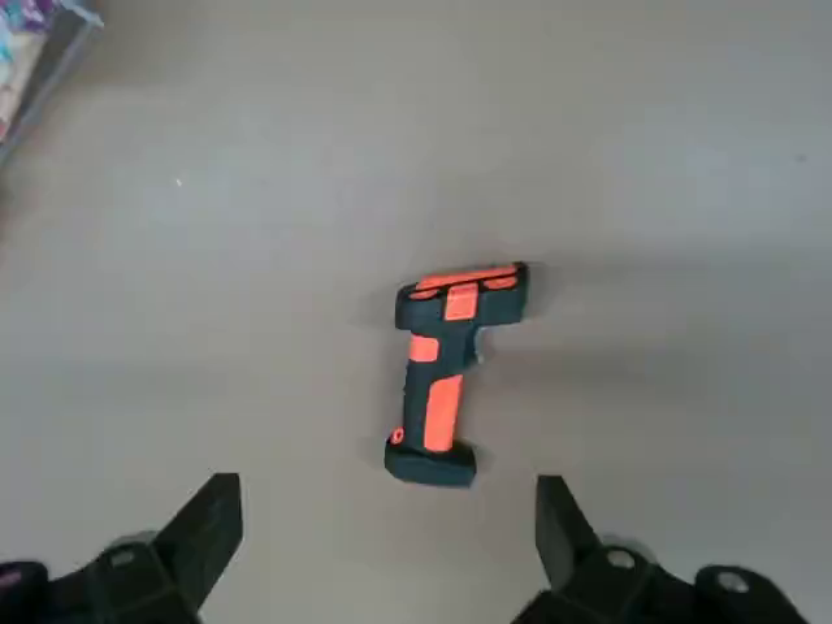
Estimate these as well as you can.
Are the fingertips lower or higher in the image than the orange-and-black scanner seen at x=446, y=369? Lower
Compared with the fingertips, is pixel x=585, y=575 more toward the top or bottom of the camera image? Bottom
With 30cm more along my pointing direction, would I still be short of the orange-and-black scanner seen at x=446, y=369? No
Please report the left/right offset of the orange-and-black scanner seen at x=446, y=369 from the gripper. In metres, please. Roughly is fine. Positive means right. 0.03
